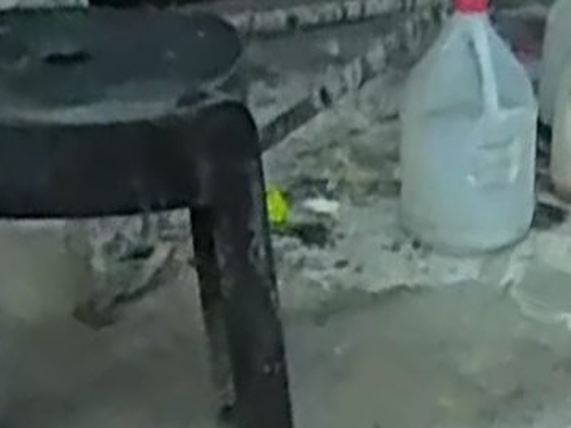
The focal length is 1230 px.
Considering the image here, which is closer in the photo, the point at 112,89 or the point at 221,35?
the point at 112,89

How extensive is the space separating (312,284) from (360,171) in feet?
0.94

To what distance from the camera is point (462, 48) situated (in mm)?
1392

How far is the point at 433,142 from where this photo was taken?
4.679 ft

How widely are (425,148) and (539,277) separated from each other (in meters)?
0.20

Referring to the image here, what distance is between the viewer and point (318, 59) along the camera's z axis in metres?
1.93

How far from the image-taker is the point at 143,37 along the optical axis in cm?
92.4

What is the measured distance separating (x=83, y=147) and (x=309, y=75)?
1168mm

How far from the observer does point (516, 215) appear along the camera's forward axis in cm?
143.2

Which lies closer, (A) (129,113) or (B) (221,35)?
(A) (129,113)

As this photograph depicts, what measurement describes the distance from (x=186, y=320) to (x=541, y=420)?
420 millimetres

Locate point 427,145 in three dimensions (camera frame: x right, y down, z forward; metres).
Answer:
(0.165, -0.080, 1.434)

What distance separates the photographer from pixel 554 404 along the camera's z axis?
1218mm

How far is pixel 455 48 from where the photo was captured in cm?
140.1

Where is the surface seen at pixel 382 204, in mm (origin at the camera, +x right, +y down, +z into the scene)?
(126, -13, 1605)

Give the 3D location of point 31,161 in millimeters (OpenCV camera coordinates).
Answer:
(-159, -32, 811)

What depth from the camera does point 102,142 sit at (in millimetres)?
791

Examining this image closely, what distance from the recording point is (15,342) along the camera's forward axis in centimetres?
142.1

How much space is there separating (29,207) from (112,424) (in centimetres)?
38.9

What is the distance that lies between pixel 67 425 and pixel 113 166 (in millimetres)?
427
